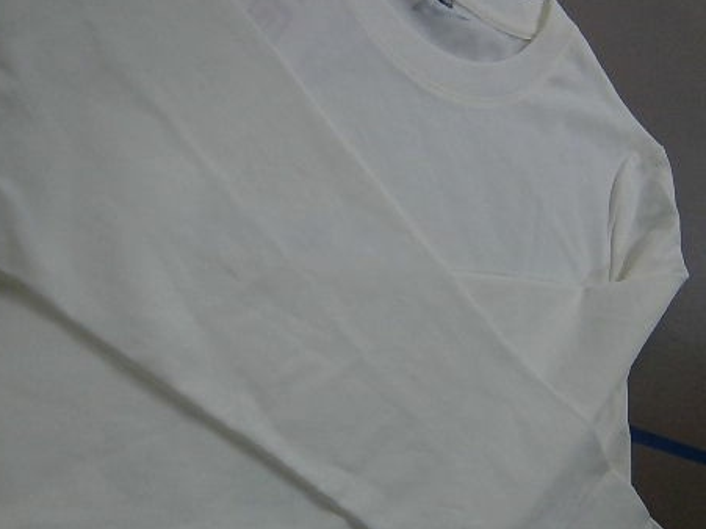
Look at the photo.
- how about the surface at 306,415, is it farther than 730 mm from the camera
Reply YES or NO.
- NO
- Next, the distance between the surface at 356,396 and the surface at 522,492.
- approx. 121 mm
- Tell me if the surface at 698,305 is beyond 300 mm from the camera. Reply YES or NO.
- YES
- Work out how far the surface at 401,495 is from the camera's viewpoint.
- approx. 352 mm
